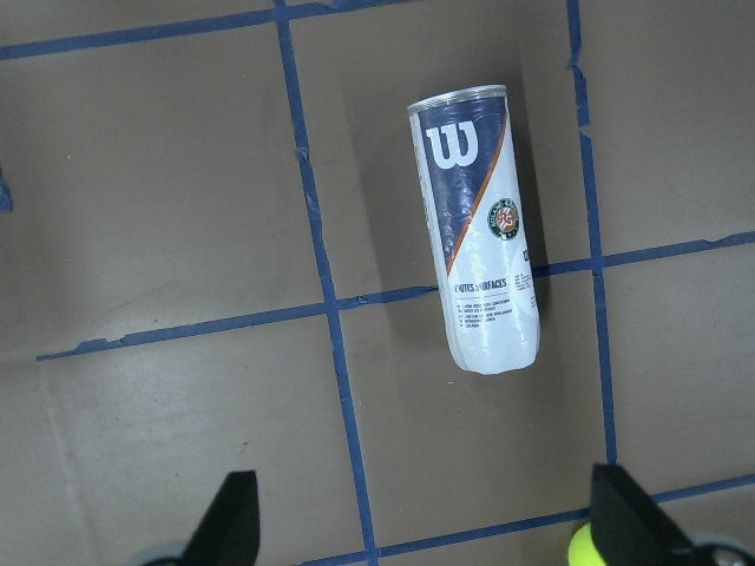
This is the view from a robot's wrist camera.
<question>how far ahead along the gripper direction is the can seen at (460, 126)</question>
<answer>24.2 centimetres</answer>
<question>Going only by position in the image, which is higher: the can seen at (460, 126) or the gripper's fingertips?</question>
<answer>the can seen at (460, 126)</answer>
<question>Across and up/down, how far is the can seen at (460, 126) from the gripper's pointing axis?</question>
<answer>4.4 centimetres to the right / 14.8 centimetres up</answer>
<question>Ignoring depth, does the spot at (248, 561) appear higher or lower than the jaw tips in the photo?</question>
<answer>lower</answer>
